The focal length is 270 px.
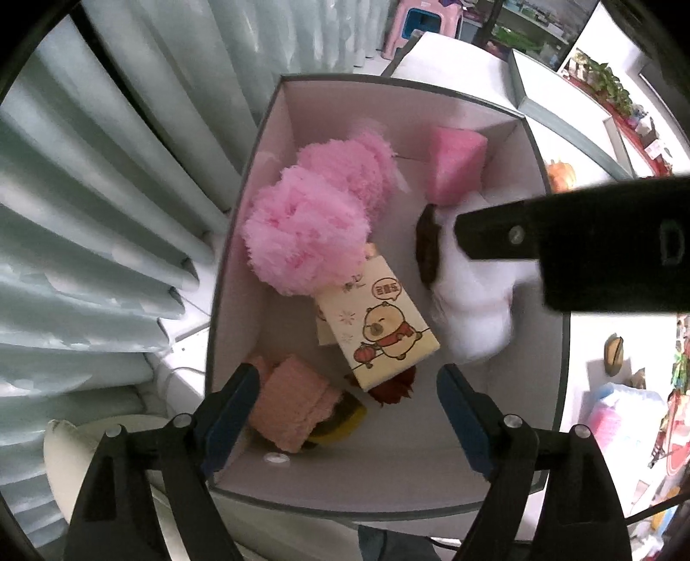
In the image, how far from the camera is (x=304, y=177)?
0.134 metres

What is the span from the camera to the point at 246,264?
14.6cm

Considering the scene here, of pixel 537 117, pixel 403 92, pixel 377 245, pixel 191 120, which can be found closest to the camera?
pixel 403 92

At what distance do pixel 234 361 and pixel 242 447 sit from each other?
0.220 feet

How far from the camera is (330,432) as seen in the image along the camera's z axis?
0.524ft

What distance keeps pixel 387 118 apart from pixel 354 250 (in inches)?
5.41

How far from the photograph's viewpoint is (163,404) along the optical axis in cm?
70.1

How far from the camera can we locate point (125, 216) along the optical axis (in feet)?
1.362

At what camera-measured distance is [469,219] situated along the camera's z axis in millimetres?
89

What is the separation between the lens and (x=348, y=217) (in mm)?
134

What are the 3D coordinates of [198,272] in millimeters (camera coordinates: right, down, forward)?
(-488, -76, 780)

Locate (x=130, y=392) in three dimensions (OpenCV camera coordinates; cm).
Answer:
(-73.4, 32.8, 63.5)

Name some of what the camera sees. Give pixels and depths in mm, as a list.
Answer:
- peach folded cloth (289,401): 153 mm
- tissue pack (380,328): 155 mm

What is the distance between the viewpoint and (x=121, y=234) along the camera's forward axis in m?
0.411

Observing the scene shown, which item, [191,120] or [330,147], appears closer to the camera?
[330,147]

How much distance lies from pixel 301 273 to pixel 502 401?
0.180 m

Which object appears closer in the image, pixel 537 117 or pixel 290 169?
pixel 290 169

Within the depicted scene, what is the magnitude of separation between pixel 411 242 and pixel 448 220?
0.164 ft
